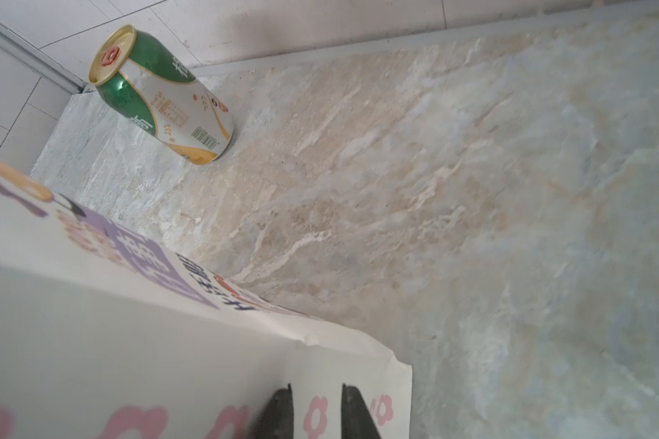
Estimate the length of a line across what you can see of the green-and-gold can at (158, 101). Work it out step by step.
Physical size ≈ 6.1 cm
Edges: (138, 125), (187, 69)
Size in the image = sqrt((187 - 138)^2 + (125 - 69)^2) = 74 px
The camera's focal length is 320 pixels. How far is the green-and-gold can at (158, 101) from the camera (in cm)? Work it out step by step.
Distance from the camera = focal length * physical size / size in the image = 320 * 6.1 / 74 = 26.4 cm
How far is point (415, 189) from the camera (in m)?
0.219
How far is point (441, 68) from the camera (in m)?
0.242
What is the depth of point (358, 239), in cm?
22.7
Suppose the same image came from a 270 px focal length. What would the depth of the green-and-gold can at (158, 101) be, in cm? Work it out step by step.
Distance from the camera = focal length * physical size / size in the image = 270 * 6.1 / 74 = 22.3 cm
